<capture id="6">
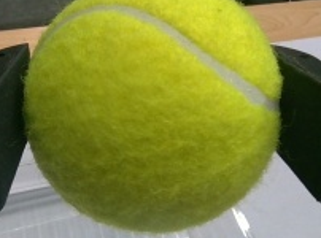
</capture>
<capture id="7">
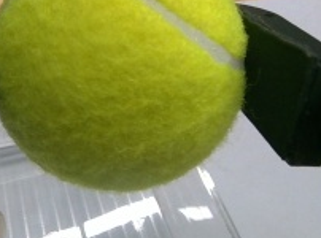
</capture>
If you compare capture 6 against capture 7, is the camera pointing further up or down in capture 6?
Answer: up
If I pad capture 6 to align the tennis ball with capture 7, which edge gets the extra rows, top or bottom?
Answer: bottom
